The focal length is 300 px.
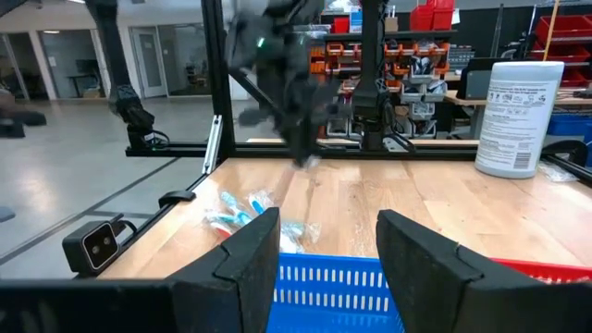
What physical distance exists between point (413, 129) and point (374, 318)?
6.982 ft

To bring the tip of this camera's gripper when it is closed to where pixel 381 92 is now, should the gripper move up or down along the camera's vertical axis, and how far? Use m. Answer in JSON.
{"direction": "up", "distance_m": 0.185}

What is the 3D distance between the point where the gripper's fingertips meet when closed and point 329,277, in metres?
0.190

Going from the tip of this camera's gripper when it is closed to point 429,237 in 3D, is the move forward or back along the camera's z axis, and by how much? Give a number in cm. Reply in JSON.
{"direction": "back", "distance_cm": 3.2}

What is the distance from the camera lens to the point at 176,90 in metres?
5.207

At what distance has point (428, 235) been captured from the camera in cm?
7.8

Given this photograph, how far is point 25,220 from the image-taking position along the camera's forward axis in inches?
86.96

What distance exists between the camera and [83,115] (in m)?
5.122

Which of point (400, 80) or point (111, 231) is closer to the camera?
point (111, 231)

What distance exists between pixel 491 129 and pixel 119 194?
2.788 metres

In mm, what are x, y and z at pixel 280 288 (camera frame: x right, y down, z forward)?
(-16, 116, 289)

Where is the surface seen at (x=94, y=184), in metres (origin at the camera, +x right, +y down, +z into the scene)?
(-1.922, 0.154, 2.803)

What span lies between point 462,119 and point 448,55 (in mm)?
1325

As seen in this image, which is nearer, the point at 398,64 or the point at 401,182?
the point at 401,182

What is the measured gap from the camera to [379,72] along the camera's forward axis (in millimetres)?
652

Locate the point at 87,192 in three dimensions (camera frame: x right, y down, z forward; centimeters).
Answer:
(-186.7, 21.8, 262.6)

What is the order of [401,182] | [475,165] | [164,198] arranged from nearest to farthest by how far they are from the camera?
[164,198] < [401,182] < [475,165]

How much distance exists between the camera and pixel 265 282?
0.080 m

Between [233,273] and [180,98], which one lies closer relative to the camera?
[233,273]

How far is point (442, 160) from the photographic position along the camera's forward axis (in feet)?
2.237

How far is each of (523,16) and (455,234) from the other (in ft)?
14.550

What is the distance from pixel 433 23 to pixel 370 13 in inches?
66.24

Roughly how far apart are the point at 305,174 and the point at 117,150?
4.034 m

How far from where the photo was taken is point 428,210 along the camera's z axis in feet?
1.545

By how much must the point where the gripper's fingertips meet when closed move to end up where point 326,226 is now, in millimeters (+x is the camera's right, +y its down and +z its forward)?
(31, 66, 328)

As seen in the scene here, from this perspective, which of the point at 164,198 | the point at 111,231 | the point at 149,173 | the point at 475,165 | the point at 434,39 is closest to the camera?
the point at 111,231

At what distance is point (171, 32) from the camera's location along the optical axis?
16.243 feet
